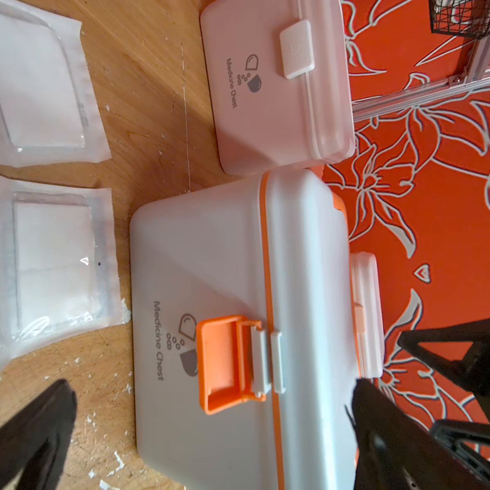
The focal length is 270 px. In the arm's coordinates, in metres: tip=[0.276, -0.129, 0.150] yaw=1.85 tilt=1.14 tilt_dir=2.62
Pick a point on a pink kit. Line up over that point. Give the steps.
Pink kit: at (267, 94)
Where the gripper would land: (28, 354)
Error right in the picture ~ 0.183 m
Error up in the picture ~ 0.250 m
Picture right, in the arm's axes = (cos(yaw), sin(yaw)) = (cos(1.85), sin(1.85)) = (-0.276, 0.961)
Picture up, in the arm's axes = (-sin(yaw), cos(yaw)) = (-0.961, -0.276)
Move = error right * picture right + error up * picture up = 0.183 * (-0.276, 0.961) + 0.250 * (-0.961, -0.276) = (-0.291, 0.107) m
Target = tip + move = (0.276, -0.129) + (-0.291, 0.107) = (-0.015, -0.022) m
Distance to move = sqrt((-0.291)**2 + 0.107**2) = 0.310 m
Lined up already (within 0.02 m)? 0.310 >= 0.02, so no
